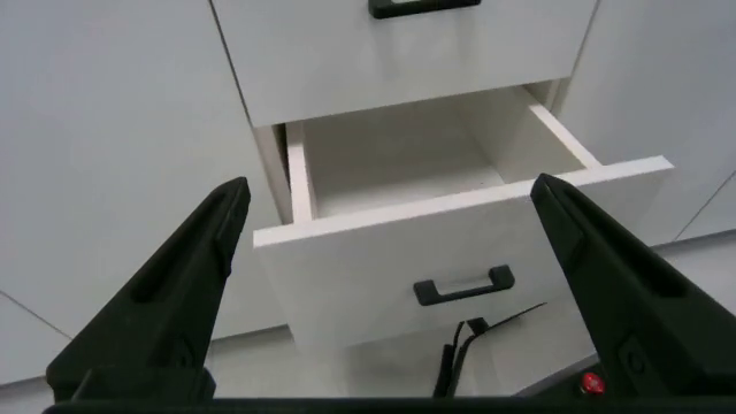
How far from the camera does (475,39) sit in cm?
39.5

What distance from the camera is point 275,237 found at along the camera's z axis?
309mm

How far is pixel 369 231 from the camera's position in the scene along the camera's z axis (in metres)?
0.319

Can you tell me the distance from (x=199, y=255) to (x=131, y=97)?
34.9 centimetres

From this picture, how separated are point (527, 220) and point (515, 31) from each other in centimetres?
20.4

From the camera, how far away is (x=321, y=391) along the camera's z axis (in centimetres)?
71.8

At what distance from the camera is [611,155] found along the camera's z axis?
57.8cm

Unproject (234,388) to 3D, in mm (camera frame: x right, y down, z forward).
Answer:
(-253, 333, 721)

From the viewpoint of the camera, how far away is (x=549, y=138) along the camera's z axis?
45.8cm

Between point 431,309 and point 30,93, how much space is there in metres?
0.446

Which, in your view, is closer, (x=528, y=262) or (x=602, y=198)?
(x=602, y=198)

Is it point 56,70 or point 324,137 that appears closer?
point 56,70

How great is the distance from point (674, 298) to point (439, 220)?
24.8cm

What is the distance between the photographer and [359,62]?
38.6cm

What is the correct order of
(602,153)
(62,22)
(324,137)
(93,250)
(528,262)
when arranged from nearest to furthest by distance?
(62,22) < (528,262) < (93,250) < (602,153) < (324,137)

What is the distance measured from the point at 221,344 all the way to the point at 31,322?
0.303m

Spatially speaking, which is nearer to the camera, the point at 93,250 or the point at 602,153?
the point at 93,250

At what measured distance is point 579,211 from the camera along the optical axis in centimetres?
10.9

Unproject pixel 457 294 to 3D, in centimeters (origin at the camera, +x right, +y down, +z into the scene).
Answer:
(9.2, 8.4, 38.9)

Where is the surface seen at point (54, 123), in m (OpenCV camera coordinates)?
(-0.303, -0.087, 0.367)

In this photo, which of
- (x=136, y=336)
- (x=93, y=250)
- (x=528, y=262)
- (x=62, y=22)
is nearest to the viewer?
(x=136, y=336)

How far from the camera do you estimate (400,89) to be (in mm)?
416

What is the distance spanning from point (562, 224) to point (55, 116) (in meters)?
0.446
